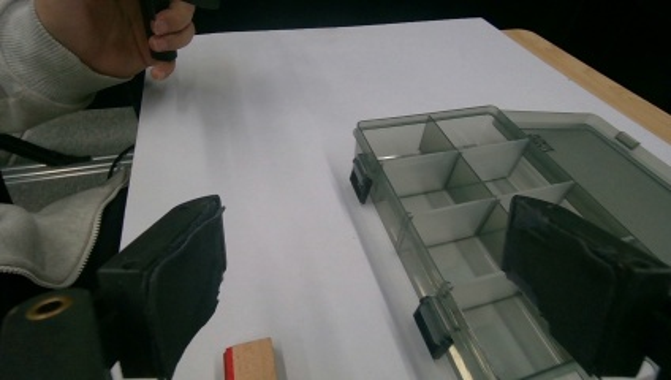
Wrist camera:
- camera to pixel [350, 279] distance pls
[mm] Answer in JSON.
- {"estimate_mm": 222}
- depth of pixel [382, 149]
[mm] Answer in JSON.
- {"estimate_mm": 295}
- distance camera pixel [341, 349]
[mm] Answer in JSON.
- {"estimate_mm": 192}
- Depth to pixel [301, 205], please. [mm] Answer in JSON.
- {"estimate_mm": 264}
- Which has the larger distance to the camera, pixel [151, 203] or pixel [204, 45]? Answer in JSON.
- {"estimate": "pixel [204, 45]"}
